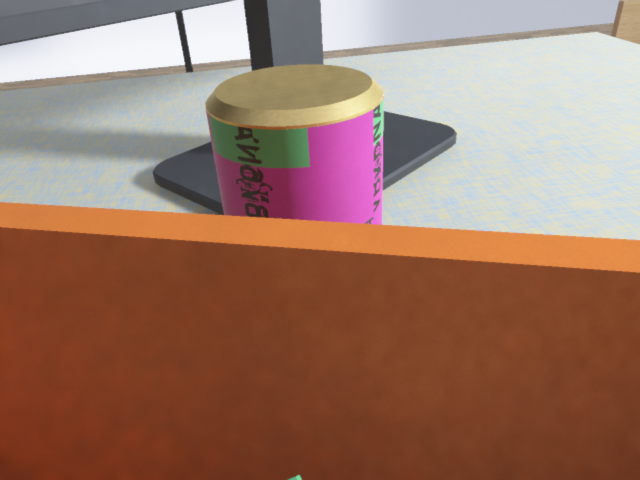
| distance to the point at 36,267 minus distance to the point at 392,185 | -0.27 m |
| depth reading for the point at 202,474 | 0.15 m |
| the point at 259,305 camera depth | 0.11 m |
